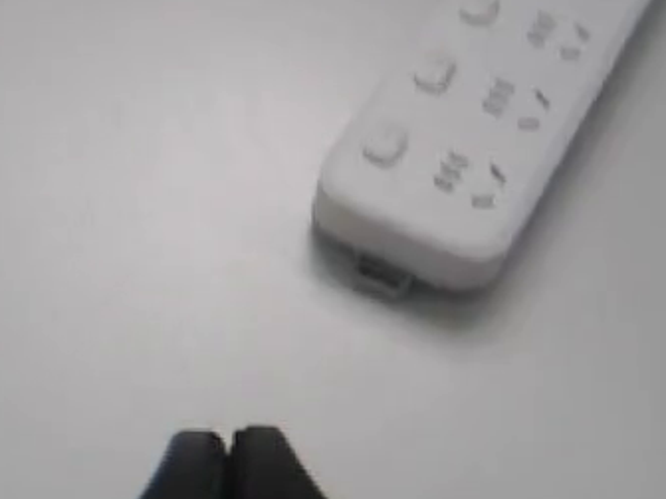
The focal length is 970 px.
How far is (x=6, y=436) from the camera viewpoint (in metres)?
0.31

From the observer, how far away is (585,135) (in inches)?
16.11

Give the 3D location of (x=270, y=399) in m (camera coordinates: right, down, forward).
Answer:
(-0.021, 0.051, 0.327)

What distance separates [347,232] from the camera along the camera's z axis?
339 mm

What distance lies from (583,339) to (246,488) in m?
0.27

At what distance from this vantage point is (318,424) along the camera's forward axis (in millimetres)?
323

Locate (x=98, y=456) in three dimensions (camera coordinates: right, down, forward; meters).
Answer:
(-0.076, 0.067, 0.309)

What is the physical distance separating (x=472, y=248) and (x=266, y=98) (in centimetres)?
12.2

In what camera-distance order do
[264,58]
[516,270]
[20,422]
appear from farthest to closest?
1. [264,58]
2. [516,270]
3. [20,422]

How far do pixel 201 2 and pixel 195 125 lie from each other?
0.07 meters

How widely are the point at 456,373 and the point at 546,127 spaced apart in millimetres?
97

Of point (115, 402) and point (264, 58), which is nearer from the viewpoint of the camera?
point (115, 402)

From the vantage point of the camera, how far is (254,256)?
14.16 inches

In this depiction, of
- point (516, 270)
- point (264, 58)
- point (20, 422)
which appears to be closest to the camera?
point (20, 422)

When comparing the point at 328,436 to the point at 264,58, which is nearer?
the point at 328,436

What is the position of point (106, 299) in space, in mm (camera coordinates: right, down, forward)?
(-81, 18, 343)

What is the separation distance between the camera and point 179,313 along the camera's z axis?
343mm

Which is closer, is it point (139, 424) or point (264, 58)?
point (139, 424)

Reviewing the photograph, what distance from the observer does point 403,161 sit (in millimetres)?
351

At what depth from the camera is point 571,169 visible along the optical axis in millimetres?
399

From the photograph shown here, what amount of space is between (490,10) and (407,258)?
117 mm

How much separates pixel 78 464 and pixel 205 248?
9.4 centimetres

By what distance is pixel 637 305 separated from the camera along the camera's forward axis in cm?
36.2
